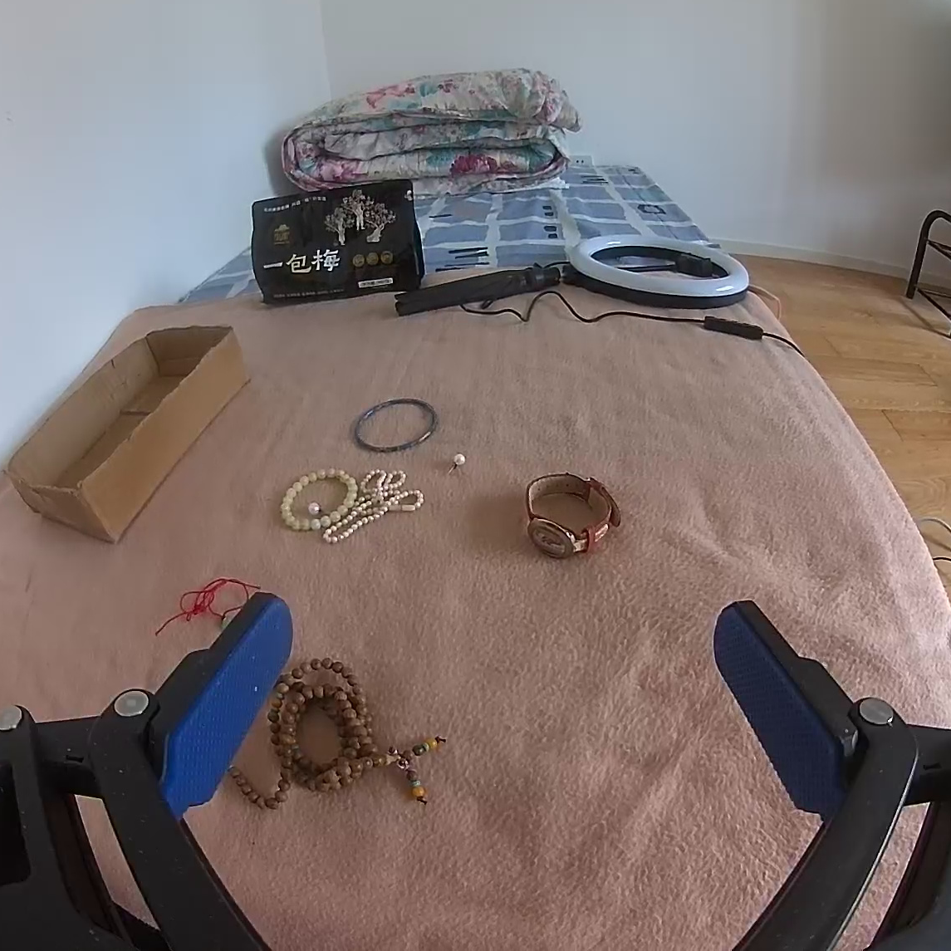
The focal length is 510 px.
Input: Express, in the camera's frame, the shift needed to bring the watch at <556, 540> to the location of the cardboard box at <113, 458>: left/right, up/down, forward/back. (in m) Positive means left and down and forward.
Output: [0.343, -0.049, 0.010]
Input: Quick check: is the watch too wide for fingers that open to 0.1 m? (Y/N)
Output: N
